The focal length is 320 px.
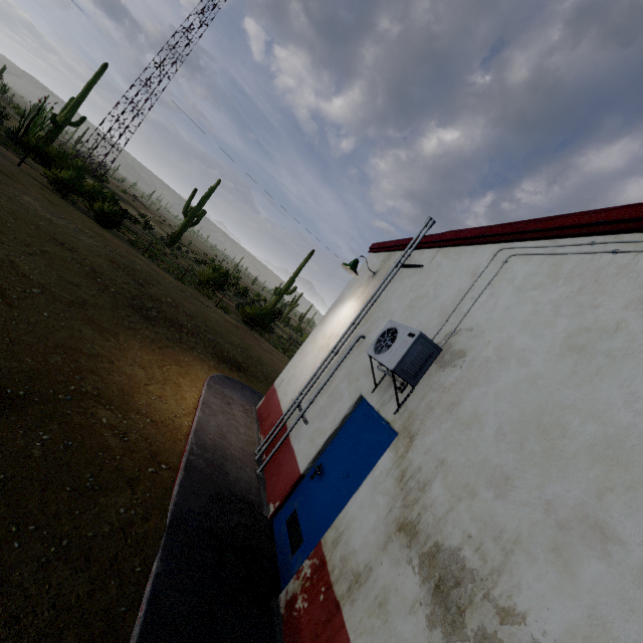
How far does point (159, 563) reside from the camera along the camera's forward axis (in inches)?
116

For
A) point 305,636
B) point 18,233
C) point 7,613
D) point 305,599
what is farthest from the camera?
point 18,233

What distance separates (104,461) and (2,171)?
17.1 metres

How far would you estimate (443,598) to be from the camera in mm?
2188

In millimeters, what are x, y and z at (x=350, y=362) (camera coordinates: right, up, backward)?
(479, -681, -5379)

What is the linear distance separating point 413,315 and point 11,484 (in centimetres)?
466

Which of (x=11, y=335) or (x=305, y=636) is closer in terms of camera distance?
(x=305, y=636)

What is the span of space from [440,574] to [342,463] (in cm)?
186

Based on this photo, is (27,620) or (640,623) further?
(27,620)

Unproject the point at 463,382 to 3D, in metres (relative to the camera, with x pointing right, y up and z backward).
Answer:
(1.40, -0.60, -3.17)

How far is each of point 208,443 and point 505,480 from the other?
4376mm

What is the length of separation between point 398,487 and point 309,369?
377 cm

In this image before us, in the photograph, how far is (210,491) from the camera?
167 inches

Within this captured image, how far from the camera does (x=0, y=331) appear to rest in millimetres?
4320

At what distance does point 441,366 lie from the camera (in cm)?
356

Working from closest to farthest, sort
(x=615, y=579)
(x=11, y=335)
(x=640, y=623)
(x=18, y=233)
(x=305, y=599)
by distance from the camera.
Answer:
(x=640, y=623) < (x=615, y=579) < (x=305, y=599) < (x=11, y=335) < (x=18, y=233)

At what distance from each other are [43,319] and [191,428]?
2986 mm

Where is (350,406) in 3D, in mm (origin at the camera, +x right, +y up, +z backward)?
(407, -1206, -4566)

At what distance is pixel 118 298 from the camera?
8430mm

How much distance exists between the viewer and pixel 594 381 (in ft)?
7.36

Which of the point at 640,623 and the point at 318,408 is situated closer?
the point at 640,623

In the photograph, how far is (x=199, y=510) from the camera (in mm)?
3826

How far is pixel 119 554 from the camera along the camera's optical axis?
2.81m
